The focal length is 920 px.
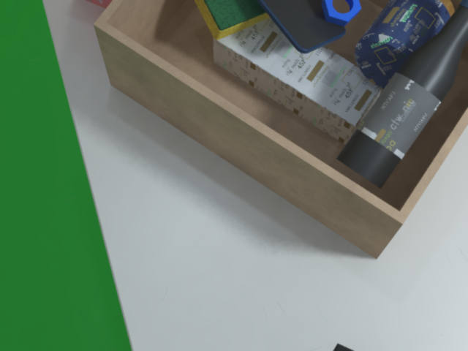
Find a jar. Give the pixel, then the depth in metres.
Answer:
[398, 36], 1.038 metres

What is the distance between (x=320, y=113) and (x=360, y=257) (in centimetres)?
18.1

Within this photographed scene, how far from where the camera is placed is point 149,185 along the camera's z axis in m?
1.140

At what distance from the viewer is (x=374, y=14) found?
3.977 feet

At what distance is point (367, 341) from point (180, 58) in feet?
1.396

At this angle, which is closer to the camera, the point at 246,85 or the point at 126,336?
the point at 246,85

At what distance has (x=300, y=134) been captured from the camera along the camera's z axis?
1.160 metres

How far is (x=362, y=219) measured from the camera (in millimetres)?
1021

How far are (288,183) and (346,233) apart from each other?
96mm

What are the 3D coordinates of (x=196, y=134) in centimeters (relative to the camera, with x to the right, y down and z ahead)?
(-4.6, -5.1, 113.2)

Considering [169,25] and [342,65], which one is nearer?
[342,65]

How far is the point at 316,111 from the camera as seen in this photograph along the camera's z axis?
1120mm

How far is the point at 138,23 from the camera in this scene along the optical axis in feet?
3.639

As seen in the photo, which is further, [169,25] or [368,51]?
[169,25]

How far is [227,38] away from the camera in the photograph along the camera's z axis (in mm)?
1121

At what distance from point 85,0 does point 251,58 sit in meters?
0.256

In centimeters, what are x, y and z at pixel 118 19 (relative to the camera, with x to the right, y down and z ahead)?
(-13.1, -17.7, 104.5)

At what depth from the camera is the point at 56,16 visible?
1.208 m
